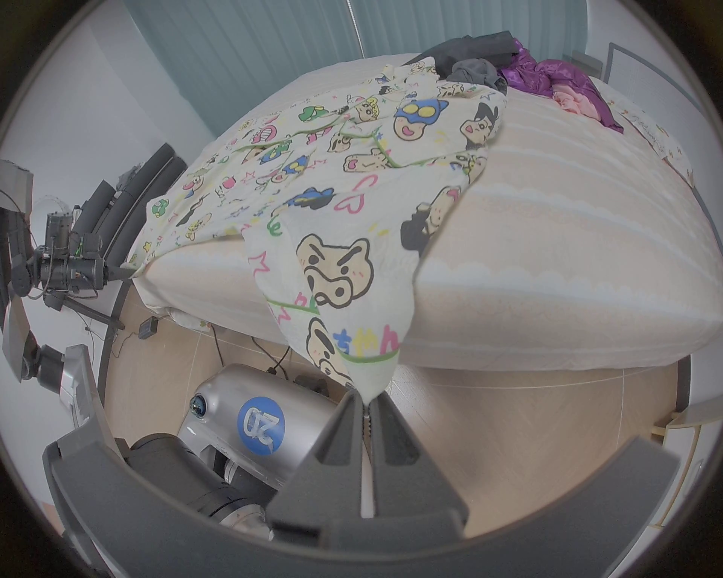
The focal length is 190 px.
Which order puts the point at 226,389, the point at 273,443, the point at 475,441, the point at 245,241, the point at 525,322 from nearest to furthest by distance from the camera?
the point at 525,322
the point at 245,241
the point at 273,443
the point at 226,389
the point at 475,441

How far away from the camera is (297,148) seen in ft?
0.69

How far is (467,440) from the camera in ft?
1.21

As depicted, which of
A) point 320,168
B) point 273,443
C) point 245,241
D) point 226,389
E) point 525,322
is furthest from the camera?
point 226,389

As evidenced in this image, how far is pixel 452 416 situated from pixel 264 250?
0.53m

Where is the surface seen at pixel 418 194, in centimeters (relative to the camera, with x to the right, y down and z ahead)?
(3.9, -6.3, 11.9)

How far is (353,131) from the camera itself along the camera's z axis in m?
0.18

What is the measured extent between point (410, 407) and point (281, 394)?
323 millimetres

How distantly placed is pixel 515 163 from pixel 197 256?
34.8cm

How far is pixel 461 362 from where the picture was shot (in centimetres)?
17.2

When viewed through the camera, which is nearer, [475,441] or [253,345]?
[475,441]

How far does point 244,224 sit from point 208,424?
37.4cm

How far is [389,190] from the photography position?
0.12 metres

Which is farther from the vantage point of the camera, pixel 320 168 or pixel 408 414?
pixel 408 414

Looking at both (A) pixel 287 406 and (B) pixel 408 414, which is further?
(B) pixel 408 414

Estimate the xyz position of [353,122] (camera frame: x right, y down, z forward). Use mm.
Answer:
(-10, -212, 201)

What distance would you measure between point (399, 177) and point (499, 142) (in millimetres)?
144

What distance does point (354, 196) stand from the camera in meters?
0.13

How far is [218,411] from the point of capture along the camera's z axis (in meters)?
0.27

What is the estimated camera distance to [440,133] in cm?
13.4

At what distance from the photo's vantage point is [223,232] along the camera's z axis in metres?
0.17

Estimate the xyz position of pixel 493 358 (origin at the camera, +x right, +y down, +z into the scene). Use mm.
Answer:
(121, 63, 152)

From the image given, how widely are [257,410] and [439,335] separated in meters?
0.31
